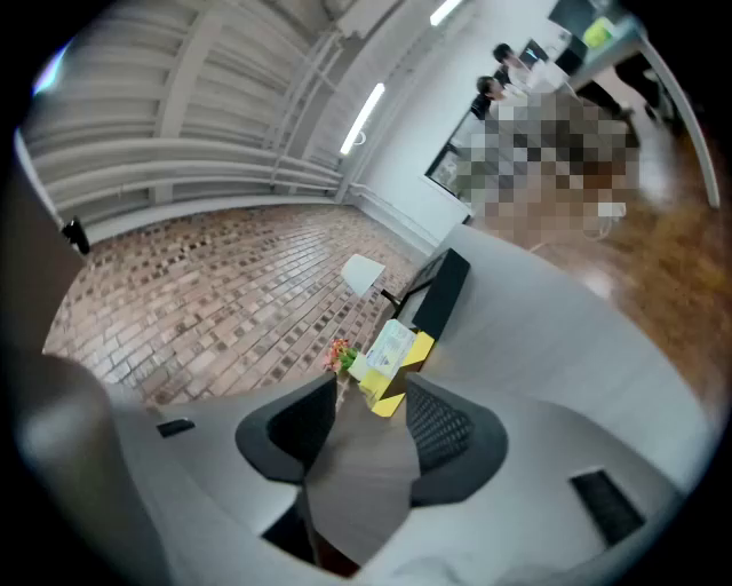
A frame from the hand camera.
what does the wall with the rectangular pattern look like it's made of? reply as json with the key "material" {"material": "brick"}
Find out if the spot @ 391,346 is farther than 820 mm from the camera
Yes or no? No.
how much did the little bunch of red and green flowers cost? i can't tell the price of the flowers from a photo.
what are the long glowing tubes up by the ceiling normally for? lighting up the room
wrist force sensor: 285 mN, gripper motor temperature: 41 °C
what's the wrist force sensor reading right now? the wrist force sensor reads 285 mN.
